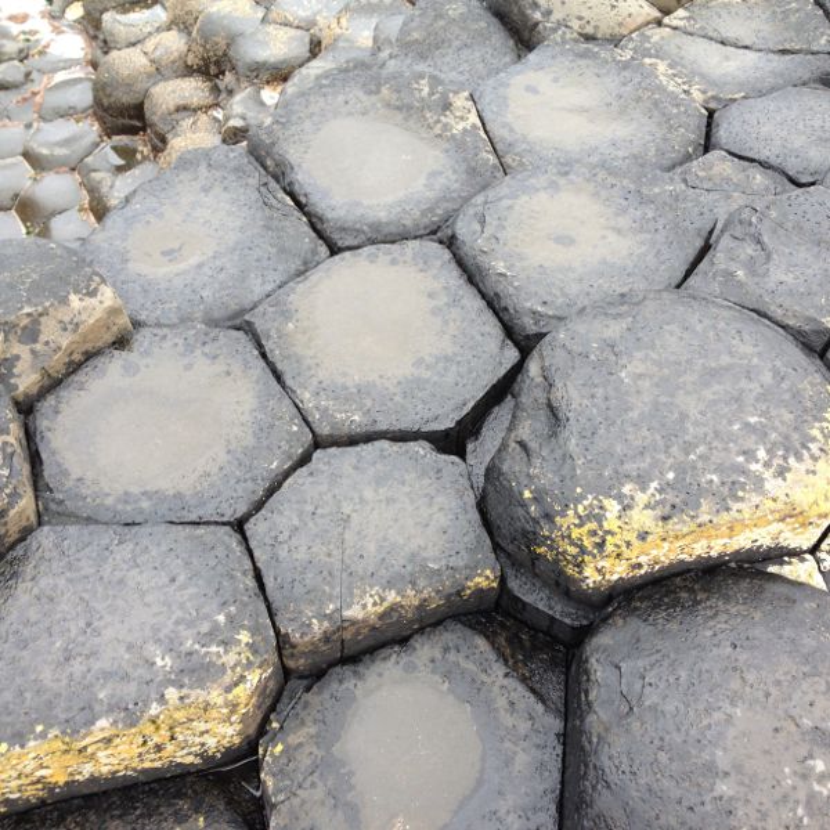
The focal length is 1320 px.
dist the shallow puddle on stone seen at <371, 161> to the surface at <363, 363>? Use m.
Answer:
0.52
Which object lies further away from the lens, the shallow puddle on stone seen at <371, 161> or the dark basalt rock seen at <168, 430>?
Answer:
shallow puddle on stone
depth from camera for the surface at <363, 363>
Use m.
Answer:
2.26
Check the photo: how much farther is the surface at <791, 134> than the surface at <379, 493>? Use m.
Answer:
0.47
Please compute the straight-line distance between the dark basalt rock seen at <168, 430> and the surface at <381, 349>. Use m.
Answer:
0.39
